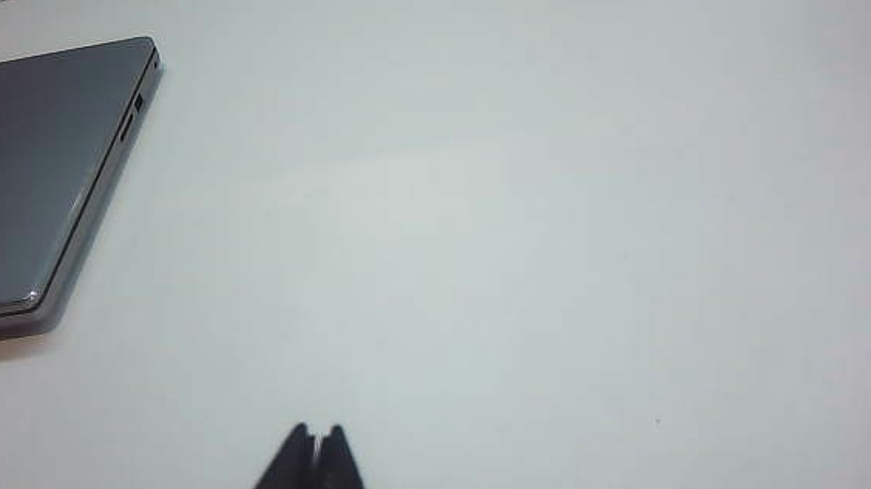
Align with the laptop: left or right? That's left.
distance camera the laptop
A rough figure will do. About 14in.
